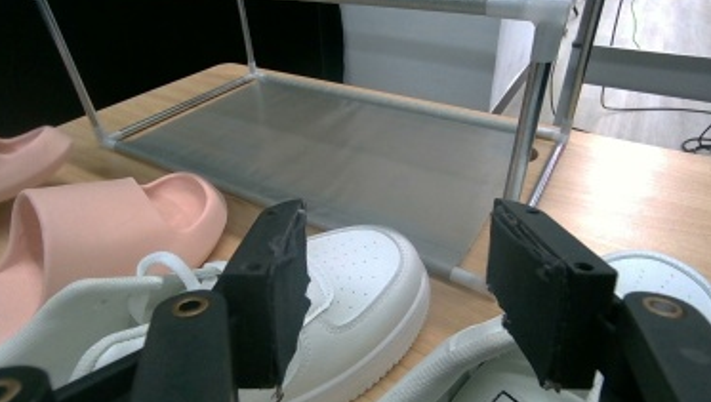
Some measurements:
quick q: the two-level metal shoe rack at (342, 159) farther from cam than point (340, 279)?
Options: No | Yes
Yes
quick q: point (235, 88) farther from cam than point (366, 252)?
Options: Yes | No
Yes
quick q: point (31, 143) farther from cam than point (357, 311)?
Options: No | Yes
Yes
How far into the scene is point (433, 284), counting from the camera?
Options: 11 centimeters | 18 centimeters | 30 centimeters | 51 centimeters
30 centimeters
